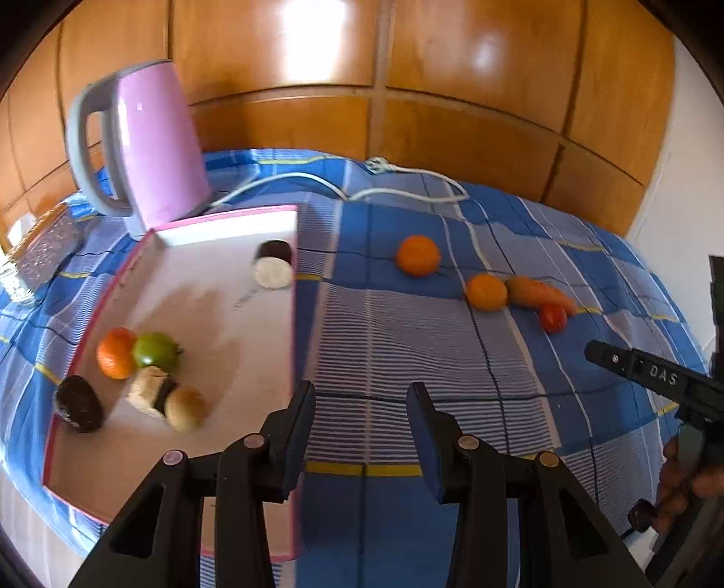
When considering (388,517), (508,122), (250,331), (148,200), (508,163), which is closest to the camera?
(388,517)

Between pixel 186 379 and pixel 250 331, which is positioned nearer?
pixel 186 379

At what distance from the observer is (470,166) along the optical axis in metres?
0.443

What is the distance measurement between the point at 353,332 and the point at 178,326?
0.144 meters

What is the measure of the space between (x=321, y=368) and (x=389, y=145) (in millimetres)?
424

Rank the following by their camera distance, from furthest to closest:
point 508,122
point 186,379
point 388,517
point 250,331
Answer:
point 508,122 → point 250,331 → point 186,379 → point 388,517

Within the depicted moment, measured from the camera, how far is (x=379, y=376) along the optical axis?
0.595 ft

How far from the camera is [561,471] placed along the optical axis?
5.5 centimetres

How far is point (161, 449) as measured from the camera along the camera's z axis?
12.5cm

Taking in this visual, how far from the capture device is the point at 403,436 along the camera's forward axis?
0.153 m

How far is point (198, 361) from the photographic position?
17.3cm

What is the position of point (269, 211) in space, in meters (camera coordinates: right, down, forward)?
(-0.094, -0.107, 0.265)

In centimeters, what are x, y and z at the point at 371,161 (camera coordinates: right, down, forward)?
(2.2, -27.2, 44.0)

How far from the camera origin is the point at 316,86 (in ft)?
1.125

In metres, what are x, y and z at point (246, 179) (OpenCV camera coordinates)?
(-0.192, -0.230, 0.407)

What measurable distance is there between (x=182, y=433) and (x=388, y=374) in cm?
14.3

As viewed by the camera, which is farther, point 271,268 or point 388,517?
point 271,268

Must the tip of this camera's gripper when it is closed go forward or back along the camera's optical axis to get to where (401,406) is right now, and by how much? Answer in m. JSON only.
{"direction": "forward", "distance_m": 0.038}

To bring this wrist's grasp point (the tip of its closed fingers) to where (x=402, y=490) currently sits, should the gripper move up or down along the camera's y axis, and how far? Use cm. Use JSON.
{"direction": "down", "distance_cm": 6.2}

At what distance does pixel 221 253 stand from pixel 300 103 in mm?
316

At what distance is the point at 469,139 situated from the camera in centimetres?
40.5

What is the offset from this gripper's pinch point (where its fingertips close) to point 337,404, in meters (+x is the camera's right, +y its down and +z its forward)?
(-0.013, 0.021, 0.034)

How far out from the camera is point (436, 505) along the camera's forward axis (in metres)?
0.123

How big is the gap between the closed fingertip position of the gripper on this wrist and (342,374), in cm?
5.1

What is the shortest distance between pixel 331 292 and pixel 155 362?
15.0cm

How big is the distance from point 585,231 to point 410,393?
0.566m

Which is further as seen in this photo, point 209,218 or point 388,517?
point 209,218
